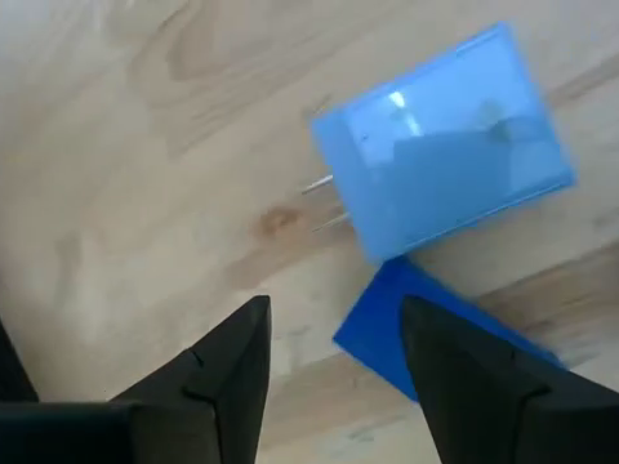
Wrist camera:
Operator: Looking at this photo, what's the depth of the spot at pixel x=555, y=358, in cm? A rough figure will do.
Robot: Around 14 cm.
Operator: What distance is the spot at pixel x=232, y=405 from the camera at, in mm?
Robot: Estimated at 67 mm.
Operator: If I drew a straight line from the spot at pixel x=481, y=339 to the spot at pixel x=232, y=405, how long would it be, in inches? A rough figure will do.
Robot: approx 2 in
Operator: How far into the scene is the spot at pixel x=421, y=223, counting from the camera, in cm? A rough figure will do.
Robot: Around 12 cm.
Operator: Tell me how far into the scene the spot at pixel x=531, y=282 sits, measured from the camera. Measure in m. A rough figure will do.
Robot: The camera is 0.14 m from the spot at pixel x=531, y=282.
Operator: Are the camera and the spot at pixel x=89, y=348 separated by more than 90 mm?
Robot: Yes.
